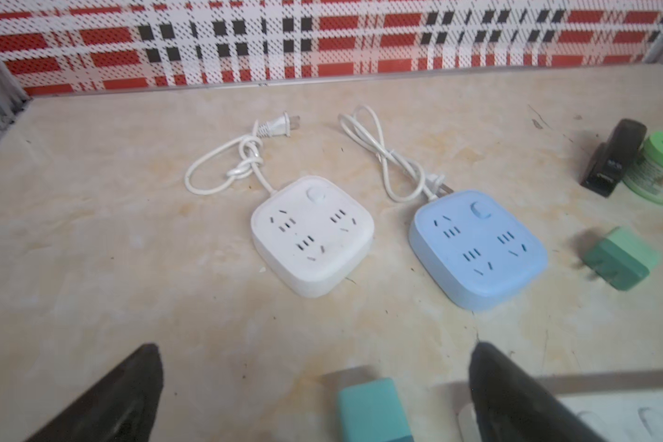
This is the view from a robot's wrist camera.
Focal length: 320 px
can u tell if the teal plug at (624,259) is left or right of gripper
right
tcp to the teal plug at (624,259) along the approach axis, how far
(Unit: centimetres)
around 16.1 centimetres
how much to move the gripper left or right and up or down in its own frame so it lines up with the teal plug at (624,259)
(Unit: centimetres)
right: 28.2 centimetres, then down: 9.8 centimetres
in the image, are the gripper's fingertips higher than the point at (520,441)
yes
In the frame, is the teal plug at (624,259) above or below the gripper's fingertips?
above
